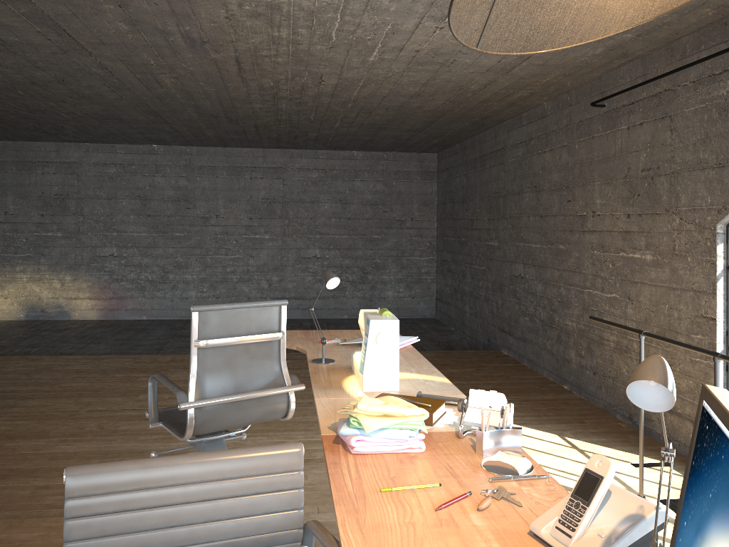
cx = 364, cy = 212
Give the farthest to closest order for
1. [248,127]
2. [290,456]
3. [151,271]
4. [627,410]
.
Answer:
[151,271] → [248,127] → [627,410] → [290,456]

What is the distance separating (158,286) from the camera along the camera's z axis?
9.36 m

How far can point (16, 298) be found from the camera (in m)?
9.10

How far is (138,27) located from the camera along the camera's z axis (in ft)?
12.3

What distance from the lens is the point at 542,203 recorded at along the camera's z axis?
19.2ft

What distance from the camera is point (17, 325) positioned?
8662mm

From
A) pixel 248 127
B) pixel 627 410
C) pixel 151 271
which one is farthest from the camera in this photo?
pixel 151 271

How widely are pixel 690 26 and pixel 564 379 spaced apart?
3.04 m

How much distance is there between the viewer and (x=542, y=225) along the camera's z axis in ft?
19.2

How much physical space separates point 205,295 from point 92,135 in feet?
9.16

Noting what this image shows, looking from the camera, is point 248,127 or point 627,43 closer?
point 627,43

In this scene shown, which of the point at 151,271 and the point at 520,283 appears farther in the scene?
the point at 151,271

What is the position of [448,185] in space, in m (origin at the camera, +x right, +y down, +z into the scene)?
(1.23, -0.40, 9.24)

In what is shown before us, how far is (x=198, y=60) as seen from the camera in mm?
4513

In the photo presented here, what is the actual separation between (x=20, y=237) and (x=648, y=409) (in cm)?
981

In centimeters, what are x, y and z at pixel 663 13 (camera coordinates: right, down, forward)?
(43, -29, 91)

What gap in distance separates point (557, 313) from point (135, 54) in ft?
13.1

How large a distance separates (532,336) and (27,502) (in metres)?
4.43

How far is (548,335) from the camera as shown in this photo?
5.68 metres

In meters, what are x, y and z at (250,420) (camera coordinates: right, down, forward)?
(-0.48, 0.88, 2.66)

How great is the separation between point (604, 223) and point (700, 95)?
4.35 feet

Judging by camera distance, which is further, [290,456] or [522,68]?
[522,68]

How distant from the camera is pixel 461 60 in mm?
4416
